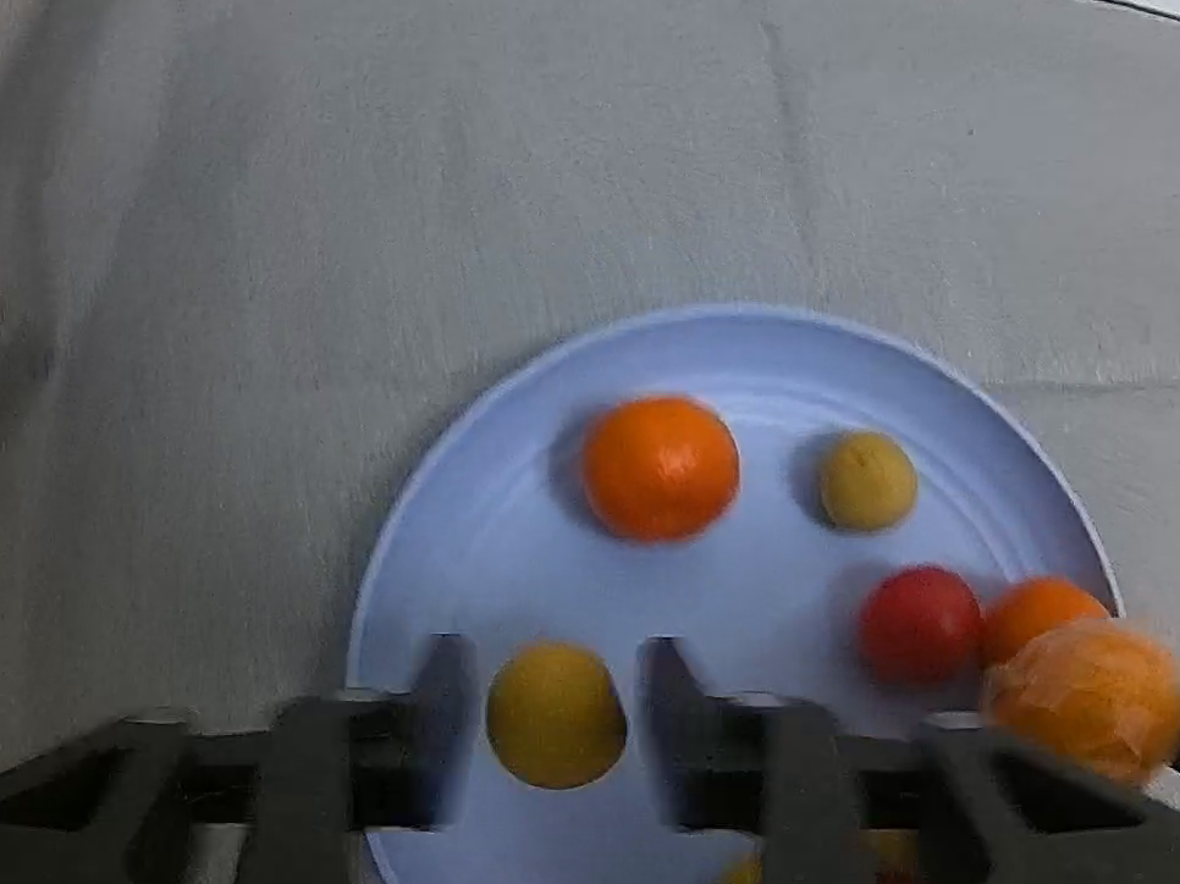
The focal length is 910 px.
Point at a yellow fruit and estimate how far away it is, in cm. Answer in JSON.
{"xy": [553, 716], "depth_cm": 12.7}
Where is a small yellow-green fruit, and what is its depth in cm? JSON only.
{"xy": [869, 480], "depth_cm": 21.8}
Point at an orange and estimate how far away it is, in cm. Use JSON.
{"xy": [661, 468], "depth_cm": 20.3}
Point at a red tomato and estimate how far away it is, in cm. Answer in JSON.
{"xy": [920, 624], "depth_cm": 19.8}
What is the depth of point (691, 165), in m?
0.28
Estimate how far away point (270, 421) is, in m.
0.24
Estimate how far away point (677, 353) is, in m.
0.23
